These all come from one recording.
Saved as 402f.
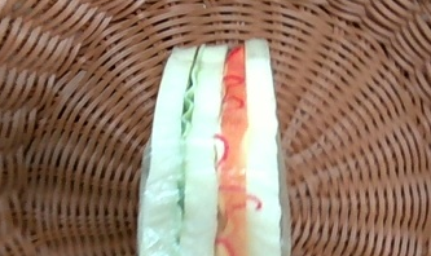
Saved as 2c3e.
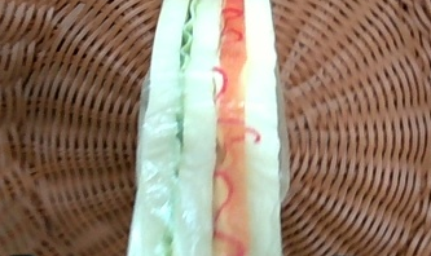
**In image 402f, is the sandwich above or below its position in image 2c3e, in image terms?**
below

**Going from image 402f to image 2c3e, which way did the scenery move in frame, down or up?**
up

